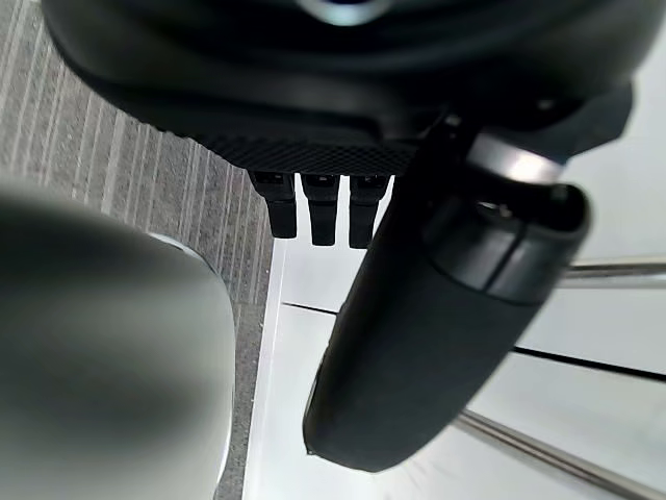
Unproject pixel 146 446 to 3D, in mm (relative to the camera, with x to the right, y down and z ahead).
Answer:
(-77, 70, 119)

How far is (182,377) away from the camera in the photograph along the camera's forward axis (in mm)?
140

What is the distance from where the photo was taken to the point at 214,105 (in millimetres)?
53

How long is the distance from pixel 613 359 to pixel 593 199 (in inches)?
2.57

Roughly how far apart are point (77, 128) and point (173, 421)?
0.62 m

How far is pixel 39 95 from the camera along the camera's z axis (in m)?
0.49

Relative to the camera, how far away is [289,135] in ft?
0.20

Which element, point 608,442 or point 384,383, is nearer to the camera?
point 384,383

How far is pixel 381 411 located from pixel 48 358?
0.12 m

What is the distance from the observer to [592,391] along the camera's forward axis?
0.12 metres

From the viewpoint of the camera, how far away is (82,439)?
105 millimetres

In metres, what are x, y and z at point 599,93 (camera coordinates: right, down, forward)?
(0.038, -0.026, 0.046)

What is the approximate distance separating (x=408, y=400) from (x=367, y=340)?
0.02m

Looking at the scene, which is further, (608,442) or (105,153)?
(105,153)

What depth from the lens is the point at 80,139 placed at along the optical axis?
1.709 feet

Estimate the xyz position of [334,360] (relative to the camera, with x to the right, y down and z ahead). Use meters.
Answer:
(-0.003, 0.023, 0.074)

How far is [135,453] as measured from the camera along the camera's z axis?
0.12m

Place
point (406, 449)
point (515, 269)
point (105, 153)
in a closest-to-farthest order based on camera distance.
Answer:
point (515, 269) < point (406, 449) < point (105, 153)

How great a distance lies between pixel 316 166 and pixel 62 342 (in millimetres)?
114

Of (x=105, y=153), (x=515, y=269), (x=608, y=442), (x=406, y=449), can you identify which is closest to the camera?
(x=515, y=269)

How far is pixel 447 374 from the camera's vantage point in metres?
0.07

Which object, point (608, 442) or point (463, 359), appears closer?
point (463, 359)

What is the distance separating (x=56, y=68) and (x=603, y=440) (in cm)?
80.2
